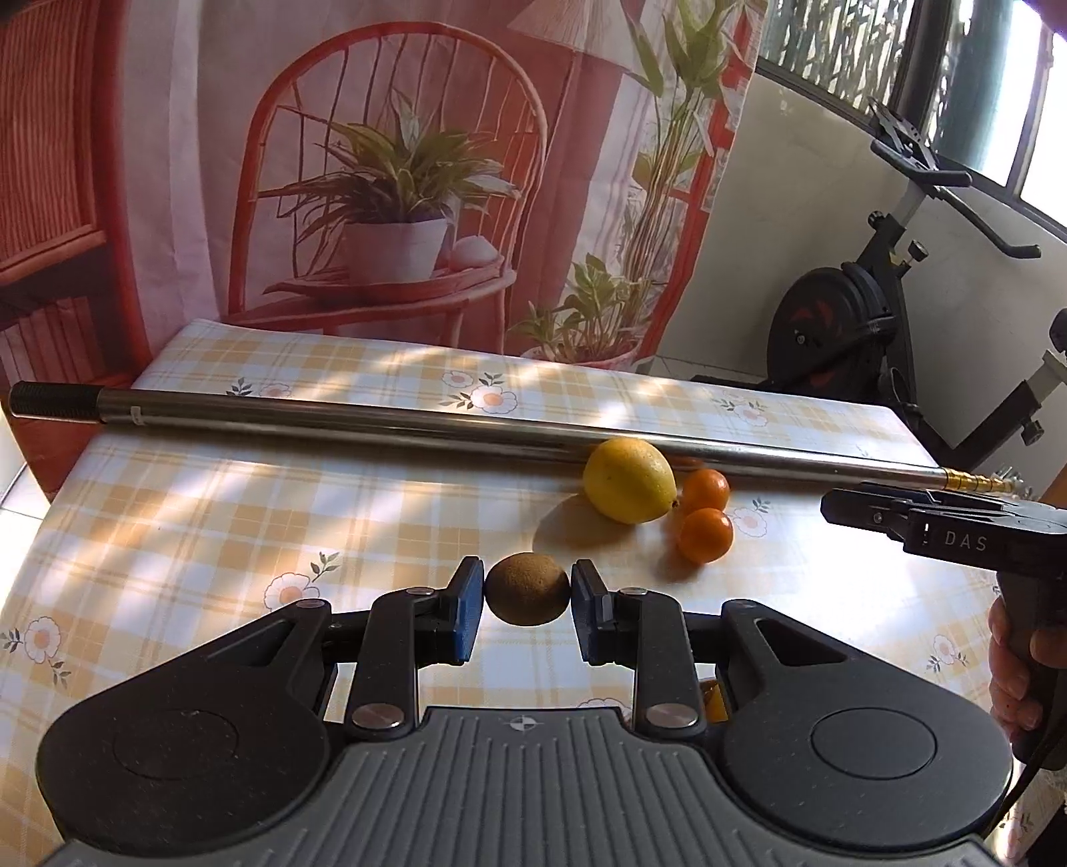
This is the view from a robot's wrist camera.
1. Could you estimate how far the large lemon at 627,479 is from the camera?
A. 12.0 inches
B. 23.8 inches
A
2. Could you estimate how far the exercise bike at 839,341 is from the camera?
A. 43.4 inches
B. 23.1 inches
A
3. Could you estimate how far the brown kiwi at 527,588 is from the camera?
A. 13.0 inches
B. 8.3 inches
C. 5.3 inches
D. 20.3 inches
C
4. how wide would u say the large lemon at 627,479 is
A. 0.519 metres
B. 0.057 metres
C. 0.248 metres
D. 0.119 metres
B
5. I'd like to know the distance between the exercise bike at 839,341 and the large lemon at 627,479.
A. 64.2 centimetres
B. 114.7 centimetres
B
